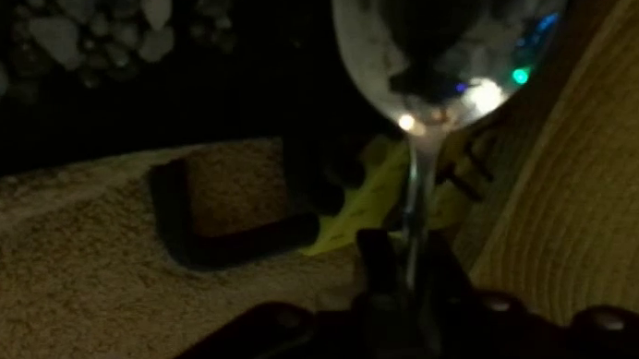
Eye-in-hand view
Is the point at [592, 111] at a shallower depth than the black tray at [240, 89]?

No

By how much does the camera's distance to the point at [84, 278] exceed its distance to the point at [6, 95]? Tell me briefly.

6.7 cm.

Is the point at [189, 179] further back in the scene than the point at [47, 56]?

Yes

